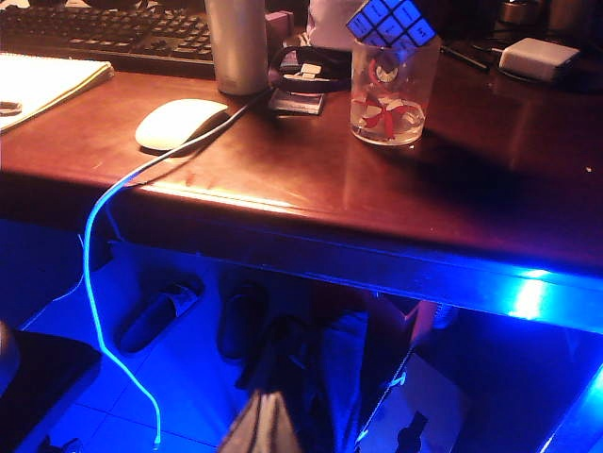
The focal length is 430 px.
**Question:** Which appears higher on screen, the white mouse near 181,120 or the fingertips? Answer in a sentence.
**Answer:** The white mouse near 181,120 is higher in the picture.

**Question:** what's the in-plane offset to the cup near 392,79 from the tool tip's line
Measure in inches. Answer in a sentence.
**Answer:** The lateral and vertical move bringing the gripper in line with the cup near 392,79 is 3 inches to the right and 0 inches up.

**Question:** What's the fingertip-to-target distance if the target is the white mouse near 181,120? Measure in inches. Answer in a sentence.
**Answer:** The white mouse near 181,120 is located 15 inches from the end effector's fingertips.

